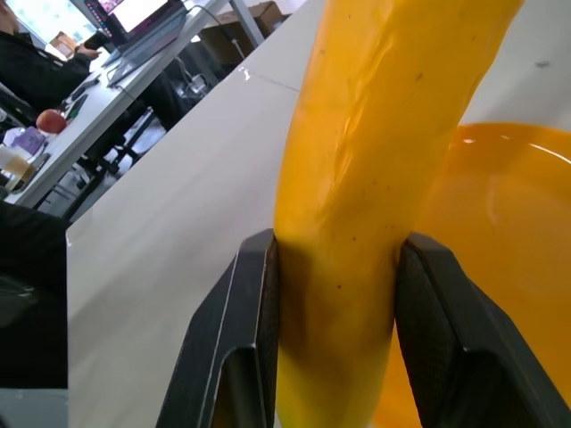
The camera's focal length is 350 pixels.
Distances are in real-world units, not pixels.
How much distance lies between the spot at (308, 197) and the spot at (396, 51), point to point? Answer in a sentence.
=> Measured in 3D, the distance from the spot at (308, 197) to the spot at (396, 51) is 1.3 inches.
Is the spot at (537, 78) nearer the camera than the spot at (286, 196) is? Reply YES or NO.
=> NO
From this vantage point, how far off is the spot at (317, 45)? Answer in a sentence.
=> The camera is separated from the spot at (317, 45) by 3.0 inches.
